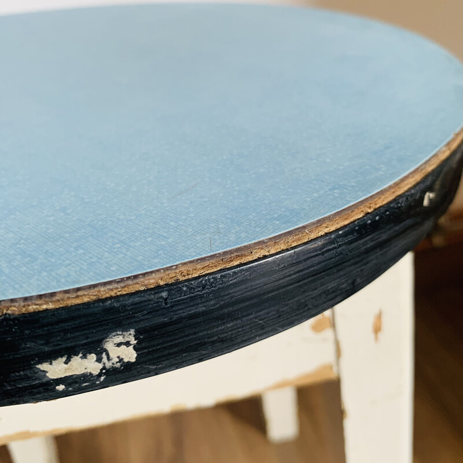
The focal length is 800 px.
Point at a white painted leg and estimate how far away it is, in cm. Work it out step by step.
Pixel: (281, 414)
Edge pixels: (280, 388), (282, 441)
Size in the image = √((282 - 280)² + (441 - 388)²) = 53 px
True size ≈ 6.5 cm
Depth = focal length · true size / size in the image = 800 · 6.5 / 53 = 98.1 cm
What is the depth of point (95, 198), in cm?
44.8
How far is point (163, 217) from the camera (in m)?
0.43
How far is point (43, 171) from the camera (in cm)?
47.6
